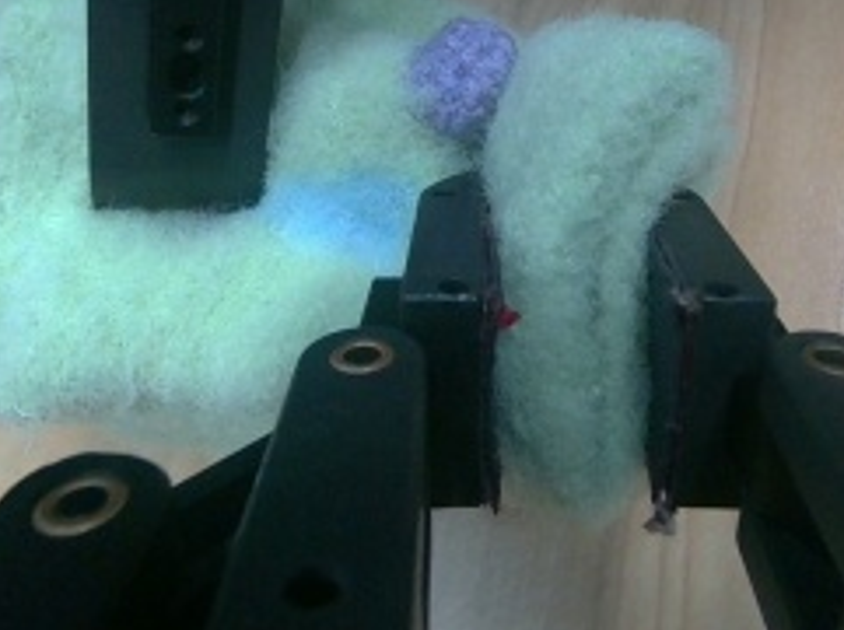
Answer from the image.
Operator: From this photo, how wide is the small purple pompom? Roughly is fine. Tell me briefly.
Robot: Approximately 1cm.
